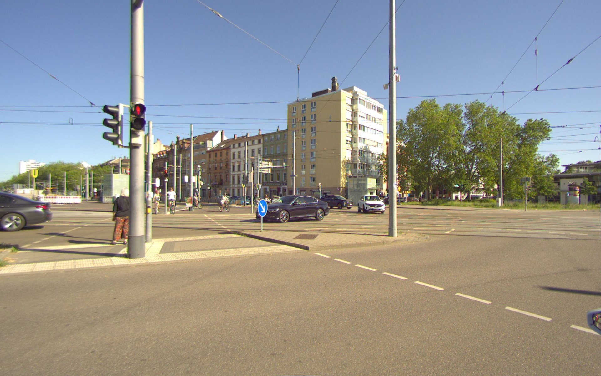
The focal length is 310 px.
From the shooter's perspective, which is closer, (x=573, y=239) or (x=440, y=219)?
(x=573, y=239)

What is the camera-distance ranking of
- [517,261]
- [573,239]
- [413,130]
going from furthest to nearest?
[413,130] → [573,239] → [517,261]

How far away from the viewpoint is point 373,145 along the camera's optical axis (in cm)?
7217

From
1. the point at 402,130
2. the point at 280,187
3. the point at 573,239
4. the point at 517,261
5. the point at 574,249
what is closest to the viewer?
the point at 517,261

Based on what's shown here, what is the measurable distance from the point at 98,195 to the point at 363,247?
61531 millimetres

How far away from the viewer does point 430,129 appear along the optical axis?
53516 millimetres

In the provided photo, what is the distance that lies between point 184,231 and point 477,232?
1111 cm

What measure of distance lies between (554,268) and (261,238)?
23.7 feet

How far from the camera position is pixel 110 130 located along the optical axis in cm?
663

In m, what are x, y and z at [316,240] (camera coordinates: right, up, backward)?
(0.38, -1.32, -8.49)

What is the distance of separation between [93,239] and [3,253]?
2796 millimetres

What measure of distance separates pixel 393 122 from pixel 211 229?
7671mm

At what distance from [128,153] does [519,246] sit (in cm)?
1041

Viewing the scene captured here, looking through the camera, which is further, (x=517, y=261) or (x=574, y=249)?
(x=574, y=249)

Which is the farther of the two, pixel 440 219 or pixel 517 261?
pixel 440 219

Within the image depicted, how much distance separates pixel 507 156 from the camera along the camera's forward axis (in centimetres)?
5971

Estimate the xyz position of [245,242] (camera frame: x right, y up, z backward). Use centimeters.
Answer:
(-163, -141, -874)

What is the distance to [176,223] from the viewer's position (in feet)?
45.6

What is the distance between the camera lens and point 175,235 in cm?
1065

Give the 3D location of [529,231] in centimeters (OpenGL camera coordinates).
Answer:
(893, -157, -1216)

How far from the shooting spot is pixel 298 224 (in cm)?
1454

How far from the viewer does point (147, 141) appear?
914 centimetres

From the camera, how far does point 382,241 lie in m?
8.97
